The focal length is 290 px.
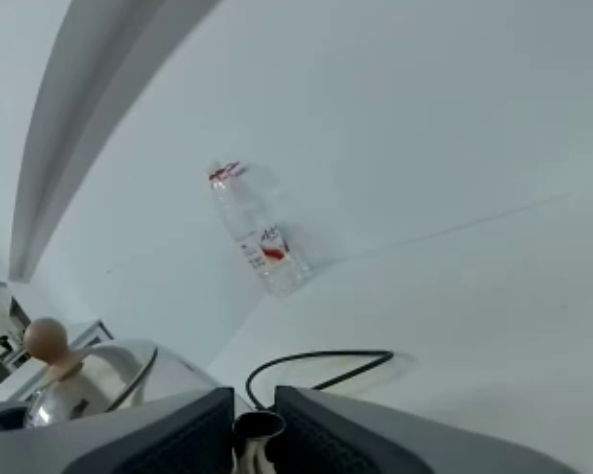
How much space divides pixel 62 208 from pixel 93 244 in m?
0.24

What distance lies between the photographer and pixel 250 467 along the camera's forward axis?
8.8 centimetres

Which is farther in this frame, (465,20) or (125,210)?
(125,210)

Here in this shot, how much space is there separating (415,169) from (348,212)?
145 mm

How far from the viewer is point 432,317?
33.9cm

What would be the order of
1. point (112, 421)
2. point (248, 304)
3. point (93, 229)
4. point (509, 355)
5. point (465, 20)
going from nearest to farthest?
point (112, 421) → point (509, 355) → point (465, 20) → point (248, 304) → point (93, 229)

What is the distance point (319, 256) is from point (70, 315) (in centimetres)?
221.2

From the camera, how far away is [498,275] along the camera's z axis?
13.15 inches

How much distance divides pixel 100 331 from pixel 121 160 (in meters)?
1.37

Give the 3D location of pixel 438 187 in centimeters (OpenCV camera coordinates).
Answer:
(23.5, -8.3, 45.9)

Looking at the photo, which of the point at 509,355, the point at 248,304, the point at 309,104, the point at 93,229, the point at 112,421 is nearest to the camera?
the point at 112,421

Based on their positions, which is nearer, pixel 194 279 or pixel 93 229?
pixel 194 279

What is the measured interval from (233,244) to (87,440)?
2.174 ft

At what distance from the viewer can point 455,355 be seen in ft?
0.90

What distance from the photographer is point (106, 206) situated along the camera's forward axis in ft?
2.89

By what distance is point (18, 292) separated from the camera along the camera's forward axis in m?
2.35

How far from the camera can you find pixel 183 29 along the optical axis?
492 mm

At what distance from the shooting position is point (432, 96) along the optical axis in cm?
40.1

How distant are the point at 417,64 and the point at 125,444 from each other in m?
0.51

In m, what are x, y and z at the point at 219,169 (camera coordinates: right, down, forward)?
(-0.161, -0.144, 0.591)

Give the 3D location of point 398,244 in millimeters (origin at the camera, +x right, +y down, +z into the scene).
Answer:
(192, 14, 537)

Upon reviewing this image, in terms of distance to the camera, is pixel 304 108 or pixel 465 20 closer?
pixel 465 20

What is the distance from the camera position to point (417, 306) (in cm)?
37.1
